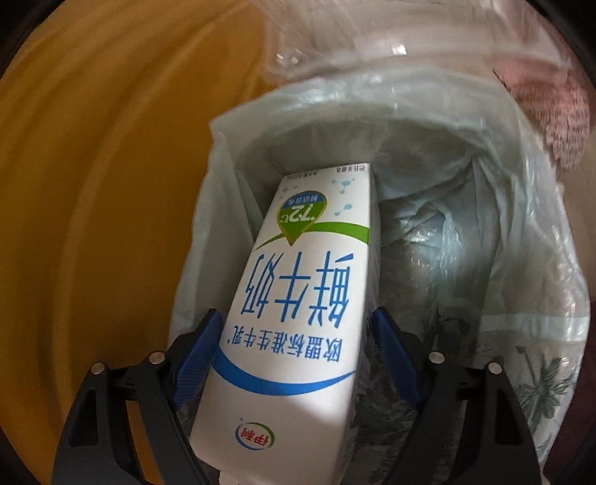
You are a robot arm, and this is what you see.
Q1. Guess how far the point at <253, 304> is from the lens.
A1. Around 10.1 centimetres

Q2. From where the camera is, is the point at <276, 118> the more distant one compared to the point at <355, 349>?
A2. Yes

Q3. What's the camera's distance to the point at <388, 318>?
A3. Around 9.3 centimetres

